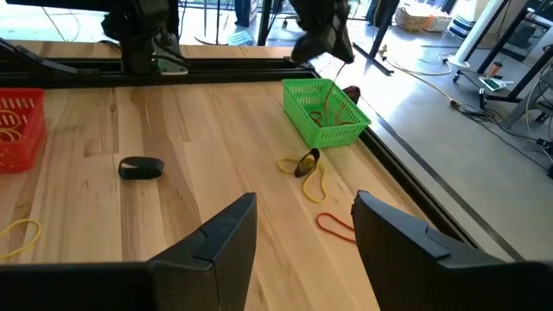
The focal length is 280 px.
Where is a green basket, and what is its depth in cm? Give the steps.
Pixel: (306, 91)
Edges: (290, 80), (349, 144)
Size in the image = √((349 - 290)² + (144 - 80)²) = 87 px
Physical size ≈ 16.5 cm
Depth = focal length × physical size / size in the image = 280 × 16.5 / 87 = 53.1 cm
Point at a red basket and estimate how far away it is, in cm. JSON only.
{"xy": [22, 111], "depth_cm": 38.0}
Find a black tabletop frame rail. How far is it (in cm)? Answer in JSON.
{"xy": [29, 70], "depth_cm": 43.8}
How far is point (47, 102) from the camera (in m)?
0.443
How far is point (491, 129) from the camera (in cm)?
254.9
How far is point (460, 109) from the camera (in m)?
2.706
